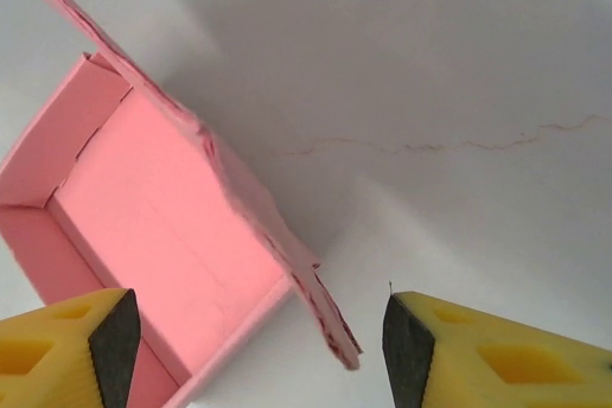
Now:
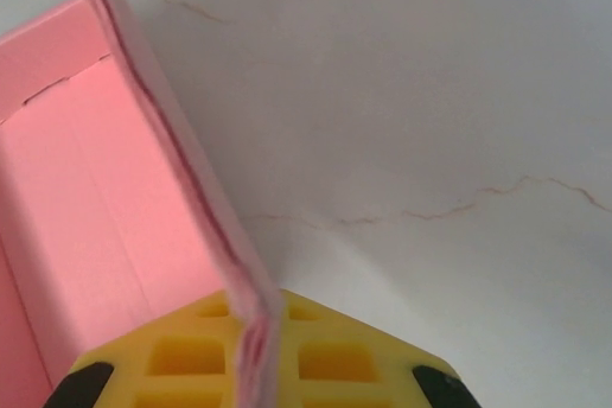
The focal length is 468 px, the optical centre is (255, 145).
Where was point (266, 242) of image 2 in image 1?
[338, 161]
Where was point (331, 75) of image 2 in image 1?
[408, 22]
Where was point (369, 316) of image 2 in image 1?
[426, 229]
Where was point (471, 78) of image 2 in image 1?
[544, 25]
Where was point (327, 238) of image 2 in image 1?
[393, 161]
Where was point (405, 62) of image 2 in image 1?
[479, 10]
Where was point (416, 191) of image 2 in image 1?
[480, 124]
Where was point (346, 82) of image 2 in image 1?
[422, 28]
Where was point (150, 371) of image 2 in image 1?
on the gripper
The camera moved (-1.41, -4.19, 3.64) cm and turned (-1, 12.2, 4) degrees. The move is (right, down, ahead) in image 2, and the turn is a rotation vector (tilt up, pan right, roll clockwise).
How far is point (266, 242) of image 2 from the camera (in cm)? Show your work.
Same point in image 1: (338, 161)
Lens distortion: small
Corrected for the turn = (338, 161) rotated by (1, -12.2, -4) degrees = (238, 150)
Parallax in y = 150 - 242 = -92 px
Pixels from centre = 150 - 145 = 5 px
Depth = (focal length × move down - pixels from centre × move ahead) / parallax = (468 × (-4.19) - 5 × 3.64) / (-92) = (-1960.92 - 18.2) / (-92) = -1979.12 / (-92) = 21.5 cm
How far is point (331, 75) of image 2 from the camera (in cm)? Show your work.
Same point in image 1: (408, 22)
Lens distortion: small
Corrected for the turn = (408, 22) rotated by (1, -12.2, -4) degrees = (295, 12)
Parallax in y = 12 - 75 = -63 px
Pixels from centre = 12 - 145 = -133 px
Depth = (focal length × move down - pixels from centre × move ahead) / parallax = (468 × (-4.19) - (-133) × 3.64) / (-63) = (-1960.92 - (-484.12)) / (-63) = -1476.8 / (-63) = 23.4 cm
